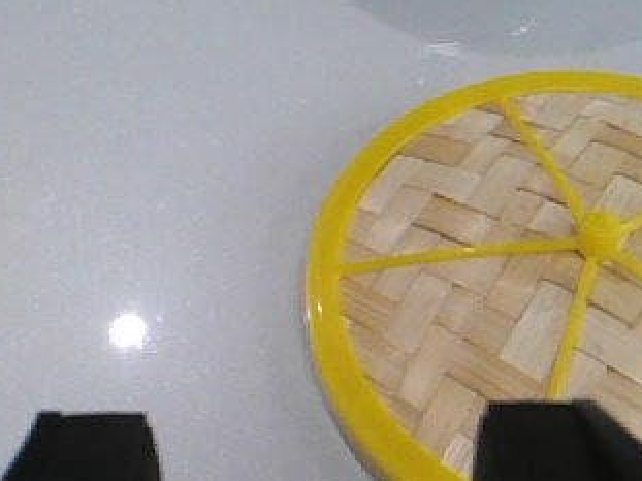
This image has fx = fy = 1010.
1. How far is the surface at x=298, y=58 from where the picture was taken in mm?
About 508 millimeters.
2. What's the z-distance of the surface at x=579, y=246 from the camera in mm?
Maybe 385 millimeters.
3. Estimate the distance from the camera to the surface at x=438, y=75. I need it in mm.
Roughly 497 millimeters.
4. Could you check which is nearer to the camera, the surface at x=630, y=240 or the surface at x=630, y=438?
Looks like the surface at x=630, y=438.
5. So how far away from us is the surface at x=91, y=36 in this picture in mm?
526 millimeters, roughly.
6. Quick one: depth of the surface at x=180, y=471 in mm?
The surface at x=180, y=471 sits about 388 millimeters away.
